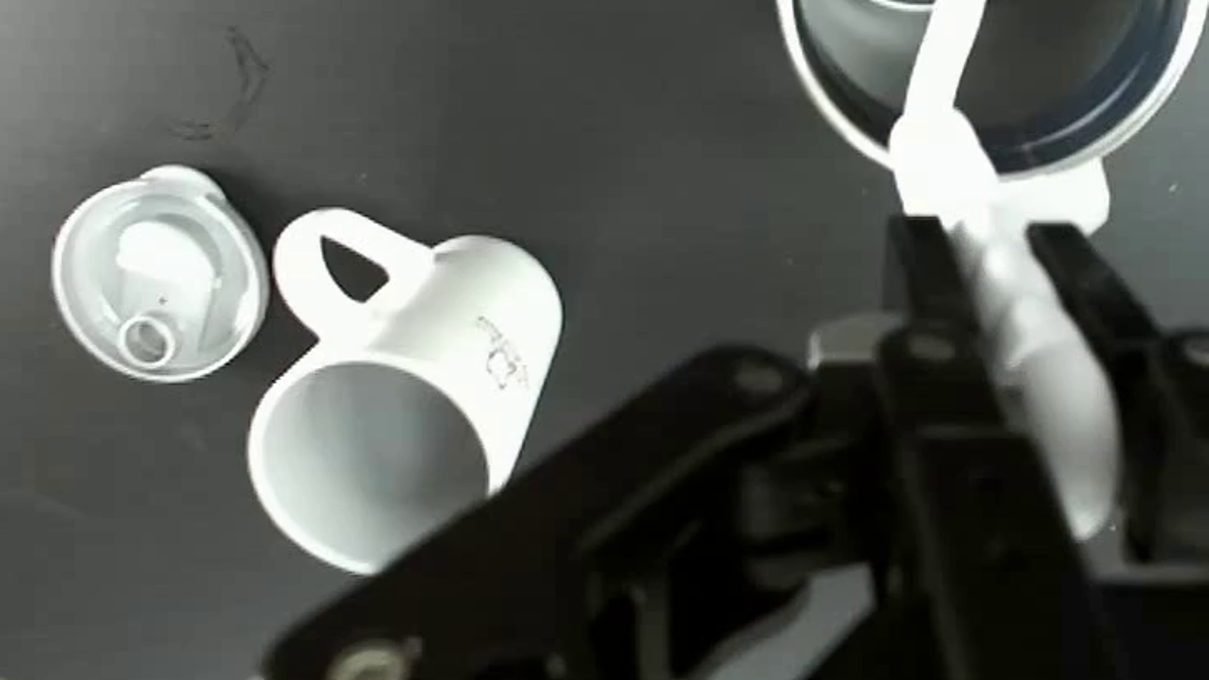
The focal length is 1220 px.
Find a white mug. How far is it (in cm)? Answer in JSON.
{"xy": [387, 427], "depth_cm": 45.7}
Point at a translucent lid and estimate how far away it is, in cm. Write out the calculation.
Position in the image: (157, 260)
Endpoints: (102, 192), (217, 365)
Apparent size = √((217 − 102)² + (365 − 192)²) = 208 px
Actual size ≈ 8.6 cm
Distance from the camera = focal length × actual size / apparent size = 1220 × 8.6 / 208 = 50.4 cm
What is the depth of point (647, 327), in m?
0.52
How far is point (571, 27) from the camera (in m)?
0.48
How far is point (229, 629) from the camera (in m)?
0.59
